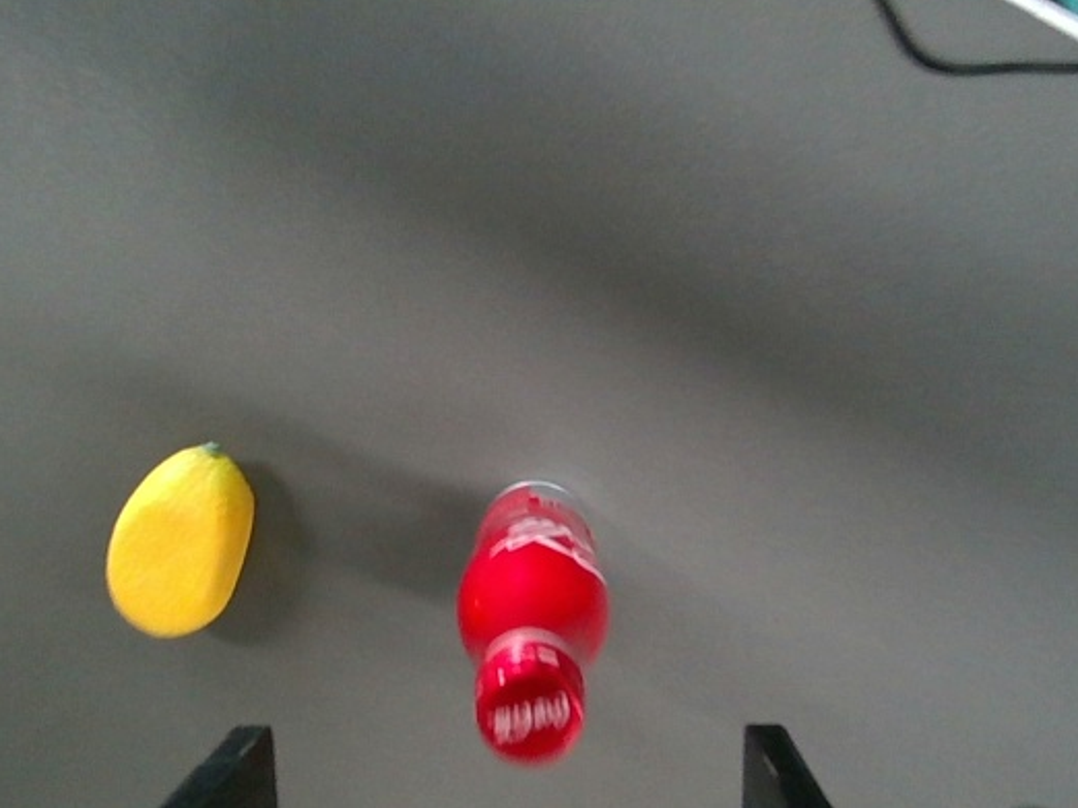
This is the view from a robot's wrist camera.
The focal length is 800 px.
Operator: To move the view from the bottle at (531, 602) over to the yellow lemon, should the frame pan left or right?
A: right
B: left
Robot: B
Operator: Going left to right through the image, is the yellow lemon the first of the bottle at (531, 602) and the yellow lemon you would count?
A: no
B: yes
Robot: B
